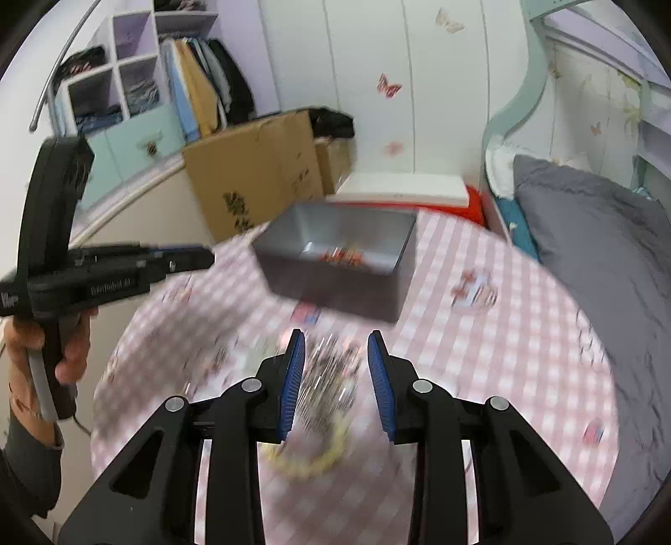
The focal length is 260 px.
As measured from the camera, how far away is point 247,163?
0.78 meters

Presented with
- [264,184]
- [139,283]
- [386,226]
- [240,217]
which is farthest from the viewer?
[240,217]

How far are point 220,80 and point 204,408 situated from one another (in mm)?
1424

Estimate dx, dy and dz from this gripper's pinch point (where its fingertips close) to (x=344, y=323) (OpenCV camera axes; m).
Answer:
(0.008, 0.009, 0.106)

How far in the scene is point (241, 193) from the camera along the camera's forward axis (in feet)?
2.87

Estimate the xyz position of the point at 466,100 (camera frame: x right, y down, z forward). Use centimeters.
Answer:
(64.9, -84.8, 94.3)

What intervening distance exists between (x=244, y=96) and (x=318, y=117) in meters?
0.48

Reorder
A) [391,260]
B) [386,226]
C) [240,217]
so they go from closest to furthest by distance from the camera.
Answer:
[386,226]
[391,260]
[240,217]

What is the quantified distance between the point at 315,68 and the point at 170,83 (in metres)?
0.73

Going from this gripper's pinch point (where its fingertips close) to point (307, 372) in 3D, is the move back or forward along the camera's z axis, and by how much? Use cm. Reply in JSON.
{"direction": "forward", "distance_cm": 7.3}

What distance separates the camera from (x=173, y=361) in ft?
0.73

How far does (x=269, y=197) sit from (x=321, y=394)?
31.05 inches

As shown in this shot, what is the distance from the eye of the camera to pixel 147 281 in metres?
0.12

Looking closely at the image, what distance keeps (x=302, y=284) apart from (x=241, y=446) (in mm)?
190

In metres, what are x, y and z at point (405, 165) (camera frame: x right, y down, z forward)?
(0.387, -0.591, 1.303)

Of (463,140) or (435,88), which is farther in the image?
(463,140)

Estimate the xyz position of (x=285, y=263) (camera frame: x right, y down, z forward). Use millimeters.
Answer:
(-43, -8, 226)

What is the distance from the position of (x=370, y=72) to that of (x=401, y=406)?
1411 millimetres

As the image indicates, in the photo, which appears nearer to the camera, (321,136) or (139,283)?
(139,283)

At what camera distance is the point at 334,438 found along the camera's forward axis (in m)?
0.16

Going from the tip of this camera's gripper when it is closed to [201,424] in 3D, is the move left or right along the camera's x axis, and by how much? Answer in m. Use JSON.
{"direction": "left", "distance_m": 0.041}

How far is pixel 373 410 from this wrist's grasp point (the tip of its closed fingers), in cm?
8.0

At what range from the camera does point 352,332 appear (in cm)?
22.6

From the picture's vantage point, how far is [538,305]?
8.12 inches

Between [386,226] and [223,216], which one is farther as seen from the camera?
[223,216]

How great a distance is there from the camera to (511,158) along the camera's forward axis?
3.083 ft

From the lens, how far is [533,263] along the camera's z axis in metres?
0.25
